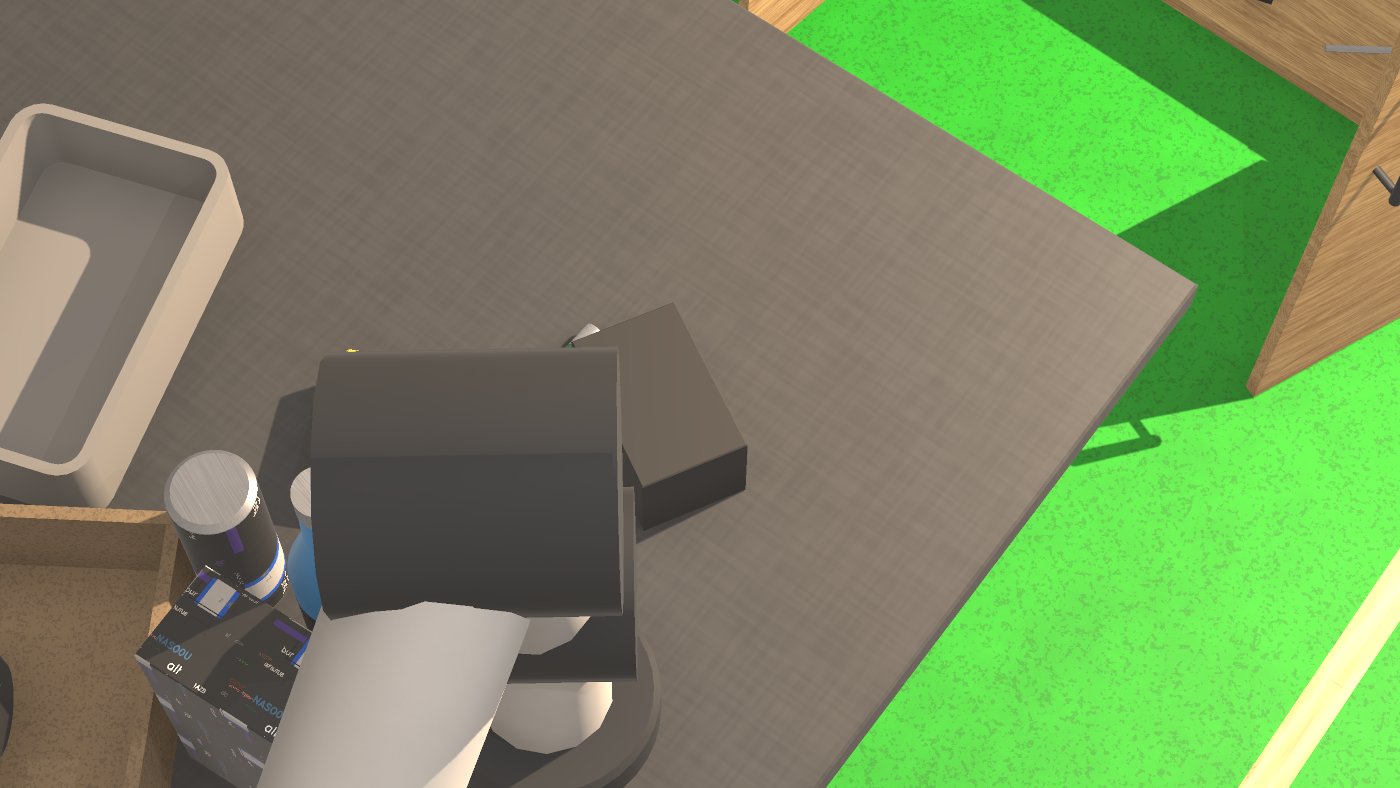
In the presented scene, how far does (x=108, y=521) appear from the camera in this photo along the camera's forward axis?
4.741 feet

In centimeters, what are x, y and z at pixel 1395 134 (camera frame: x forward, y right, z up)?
(205.1, 58.2, 21.7)

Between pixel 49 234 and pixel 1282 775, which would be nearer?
pixel 1282 775

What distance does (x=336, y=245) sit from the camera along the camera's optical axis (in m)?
1.620

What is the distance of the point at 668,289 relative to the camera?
160.6 centimetres

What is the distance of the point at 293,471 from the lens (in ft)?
5.065

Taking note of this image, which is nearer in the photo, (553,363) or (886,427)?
(553,363)

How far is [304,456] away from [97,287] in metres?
0.188

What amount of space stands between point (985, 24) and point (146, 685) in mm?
1510

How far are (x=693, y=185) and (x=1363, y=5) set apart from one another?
4.145 feet

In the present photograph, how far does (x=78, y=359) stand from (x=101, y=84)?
0.707ft

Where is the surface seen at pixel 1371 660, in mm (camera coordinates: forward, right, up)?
(1247, 342, -136)

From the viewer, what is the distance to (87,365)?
5.166 feet

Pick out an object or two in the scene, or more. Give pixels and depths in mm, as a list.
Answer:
- box [671,419]: 1490 mm
- can [227,523]: 1382 mm

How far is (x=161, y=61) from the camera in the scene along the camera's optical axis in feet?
5.536

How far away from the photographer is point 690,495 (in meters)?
1.509

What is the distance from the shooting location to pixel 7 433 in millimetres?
1552

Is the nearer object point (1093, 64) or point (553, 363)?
point (553, 363)
